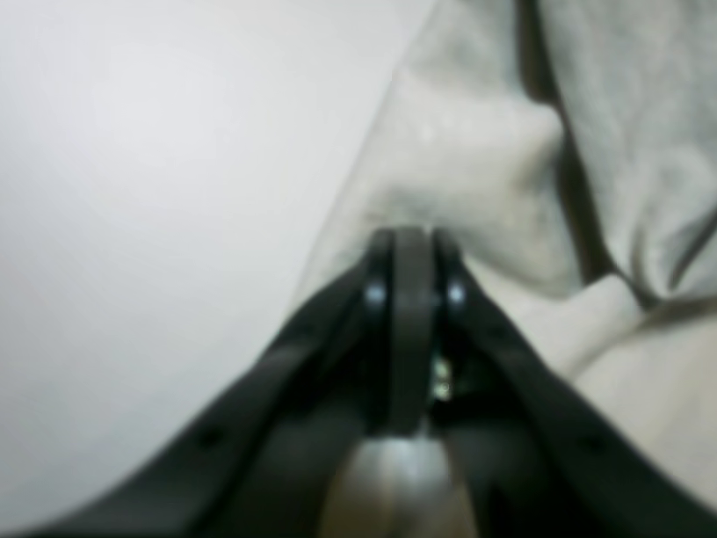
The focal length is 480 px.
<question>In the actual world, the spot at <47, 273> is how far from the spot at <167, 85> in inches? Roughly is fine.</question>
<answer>Around 2 inches.</answer>
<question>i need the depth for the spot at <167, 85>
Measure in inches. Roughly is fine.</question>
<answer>Around 5 inches.</answer>
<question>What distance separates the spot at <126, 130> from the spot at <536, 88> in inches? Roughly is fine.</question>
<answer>Around 4 inches.</answer>
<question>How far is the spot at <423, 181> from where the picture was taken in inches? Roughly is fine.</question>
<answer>Around 5 inches.</answer>
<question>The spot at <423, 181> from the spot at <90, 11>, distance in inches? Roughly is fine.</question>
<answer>Around 4 inches.</answer>
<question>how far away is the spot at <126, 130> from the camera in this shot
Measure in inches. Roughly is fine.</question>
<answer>Around 5 inches.</answer>
